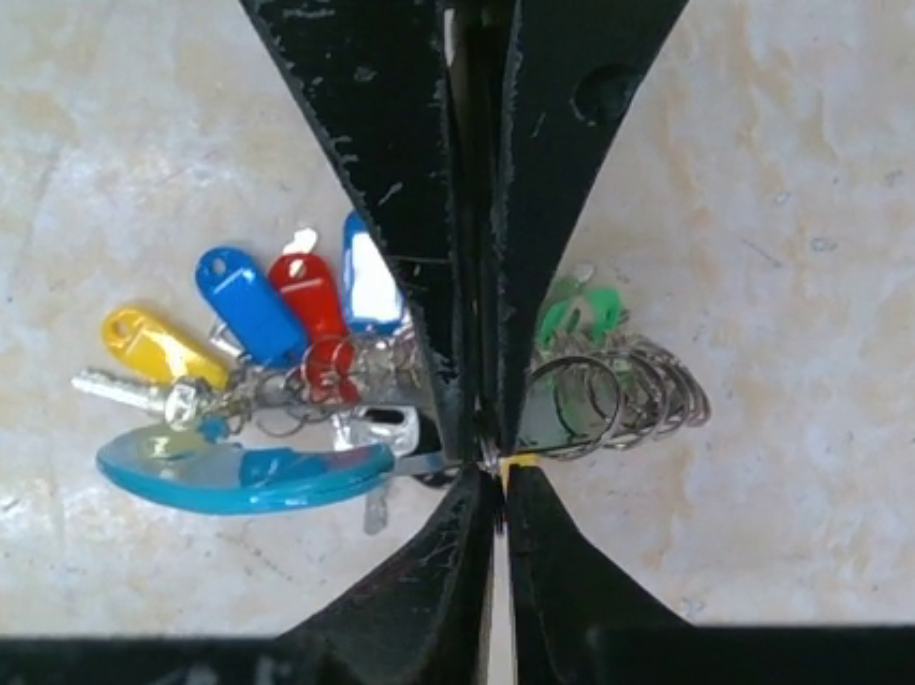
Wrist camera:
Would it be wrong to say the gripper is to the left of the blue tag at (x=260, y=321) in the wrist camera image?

Yes.

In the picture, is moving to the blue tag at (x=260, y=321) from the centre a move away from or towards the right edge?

Away from.

